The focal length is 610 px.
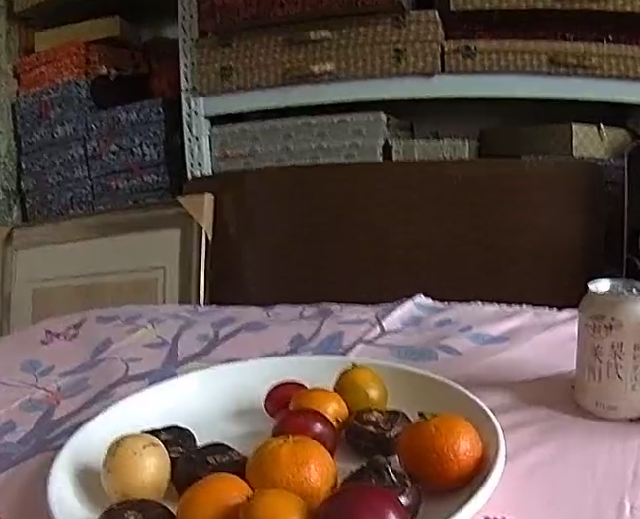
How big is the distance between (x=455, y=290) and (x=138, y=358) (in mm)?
774

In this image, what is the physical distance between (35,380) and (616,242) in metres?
1.025

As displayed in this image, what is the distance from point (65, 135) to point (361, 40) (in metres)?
0.848

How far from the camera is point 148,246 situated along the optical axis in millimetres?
1356

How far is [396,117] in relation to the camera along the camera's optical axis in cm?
137.1

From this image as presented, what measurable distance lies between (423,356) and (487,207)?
723mm

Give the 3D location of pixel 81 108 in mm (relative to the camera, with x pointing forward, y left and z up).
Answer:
(1530, 644, 429)

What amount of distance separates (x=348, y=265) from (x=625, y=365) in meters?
0.914

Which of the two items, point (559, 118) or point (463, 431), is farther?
point (559, 118)

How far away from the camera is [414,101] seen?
136.1 cm

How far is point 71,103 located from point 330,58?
2.479 feet

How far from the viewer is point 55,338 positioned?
682mm

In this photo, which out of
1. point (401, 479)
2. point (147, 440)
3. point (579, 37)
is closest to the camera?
point (401, 479)

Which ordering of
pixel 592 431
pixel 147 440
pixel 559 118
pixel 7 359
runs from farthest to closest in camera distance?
pixel 559 118 > pixel 7 359 > pixel 592 431 > pixel 147 440

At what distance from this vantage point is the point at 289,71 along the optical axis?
1.262 meters

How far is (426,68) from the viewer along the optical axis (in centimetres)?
118.6

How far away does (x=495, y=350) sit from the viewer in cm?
52.0

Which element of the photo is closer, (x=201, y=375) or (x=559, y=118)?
(x=201, y=375)

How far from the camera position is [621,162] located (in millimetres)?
1121

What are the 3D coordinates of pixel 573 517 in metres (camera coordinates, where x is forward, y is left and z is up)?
(0.277, -0.132, -0.132)

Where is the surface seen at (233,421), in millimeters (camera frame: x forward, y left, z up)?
(411, 62, -111)

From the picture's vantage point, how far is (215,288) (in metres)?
1.362

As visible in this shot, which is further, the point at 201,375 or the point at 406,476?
the point at 201,375
